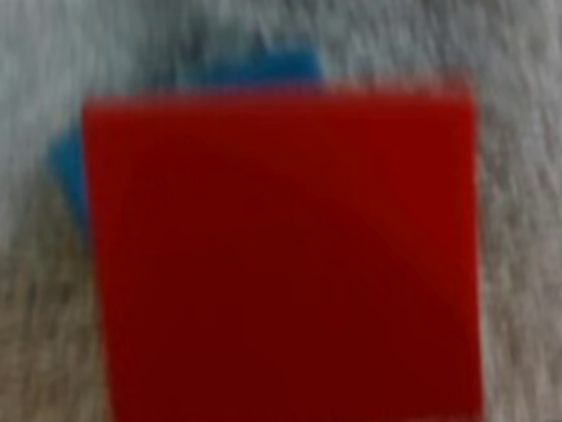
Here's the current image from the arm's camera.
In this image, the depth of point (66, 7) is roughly 14.6 cm.
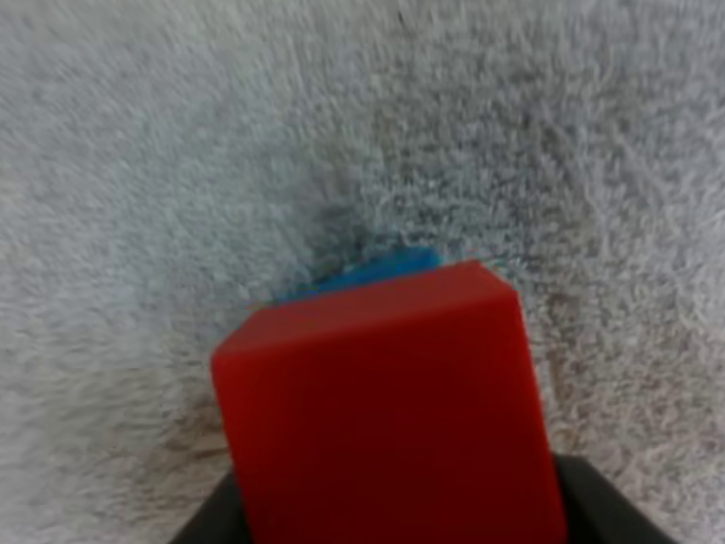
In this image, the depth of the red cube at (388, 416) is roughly 8.6 cm.
